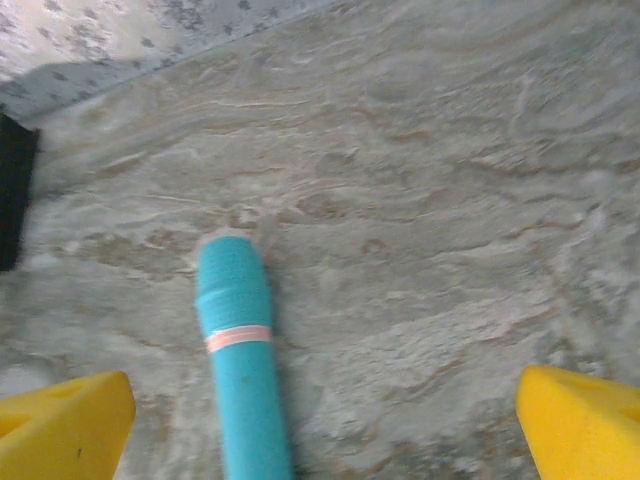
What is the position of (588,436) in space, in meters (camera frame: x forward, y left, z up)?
(0.071, -0.049, -0.036)

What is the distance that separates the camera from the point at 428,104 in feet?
0.975

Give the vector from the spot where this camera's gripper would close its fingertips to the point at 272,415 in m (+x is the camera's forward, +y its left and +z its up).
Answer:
(0.115, 0.027, -0.058)

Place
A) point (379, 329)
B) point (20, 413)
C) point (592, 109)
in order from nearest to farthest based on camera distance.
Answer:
point (20, 413), point (379, 329), point (592, 109)

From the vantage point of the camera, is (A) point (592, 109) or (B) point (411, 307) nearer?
(B) point (411, 307)

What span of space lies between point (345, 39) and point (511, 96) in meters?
0.159

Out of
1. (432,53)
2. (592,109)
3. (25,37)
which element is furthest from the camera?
(25,37)

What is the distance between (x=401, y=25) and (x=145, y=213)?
278mm

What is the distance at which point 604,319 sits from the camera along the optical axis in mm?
204

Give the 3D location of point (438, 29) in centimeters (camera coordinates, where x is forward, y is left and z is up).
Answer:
(32.8, -9.9, 17.9)

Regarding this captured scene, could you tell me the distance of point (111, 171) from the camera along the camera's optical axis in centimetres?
37.0

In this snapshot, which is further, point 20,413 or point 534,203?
point 534,203

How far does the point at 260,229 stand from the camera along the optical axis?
292 mm

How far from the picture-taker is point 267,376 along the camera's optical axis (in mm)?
216

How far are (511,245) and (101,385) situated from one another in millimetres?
224

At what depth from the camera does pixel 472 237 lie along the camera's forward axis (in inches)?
9.59

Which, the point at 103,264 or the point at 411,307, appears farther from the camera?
the point at 103,264

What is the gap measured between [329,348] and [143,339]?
0.458 feet

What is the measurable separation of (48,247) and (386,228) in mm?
303

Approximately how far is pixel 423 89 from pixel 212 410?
0.907 ft

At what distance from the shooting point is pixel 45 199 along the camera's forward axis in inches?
14.97

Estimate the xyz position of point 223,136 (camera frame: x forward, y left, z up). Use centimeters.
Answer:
(34.6, 8.7, 9.2)

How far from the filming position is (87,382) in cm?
8.4

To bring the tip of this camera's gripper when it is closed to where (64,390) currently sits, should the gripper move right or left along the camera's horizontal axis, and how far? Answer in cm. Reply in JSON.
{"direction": "left", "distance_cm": 5.5}

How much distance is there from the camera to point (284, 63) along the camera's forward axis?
365mm

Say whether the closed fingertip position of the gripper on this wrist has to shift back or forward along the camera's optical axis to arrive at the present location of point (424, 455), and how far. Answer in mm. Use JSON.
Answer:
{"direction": "forward", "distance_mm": 108}

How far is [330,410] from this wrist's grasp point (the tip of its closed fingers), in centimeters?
14.5
